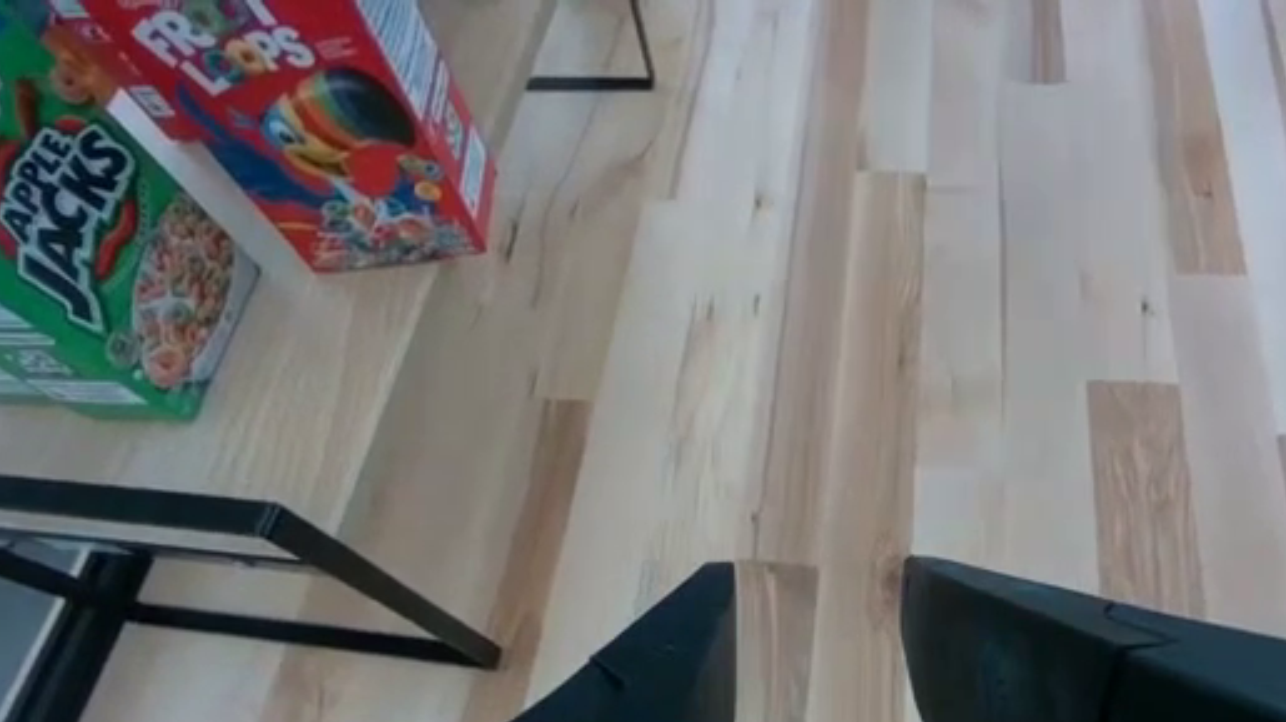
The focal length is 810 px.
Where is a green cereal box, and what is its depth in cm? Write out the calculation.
Location: (93, 276)
Edges: (96, 71), (96, 415)
Span in pixels = 415 - 71 = 344 px
Actual span ≈ 11.2 cm
Depth = focal length · actual span / span in pixels = 810 · 11.2 / 344 = 26.4 cm
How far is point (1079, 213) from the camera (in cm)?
47.8
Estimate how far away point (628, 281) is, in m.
0.485
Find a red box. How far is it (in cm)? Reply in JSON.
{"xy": [303, 83], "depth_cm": 24.3}
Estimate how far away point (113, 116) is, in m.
0.248
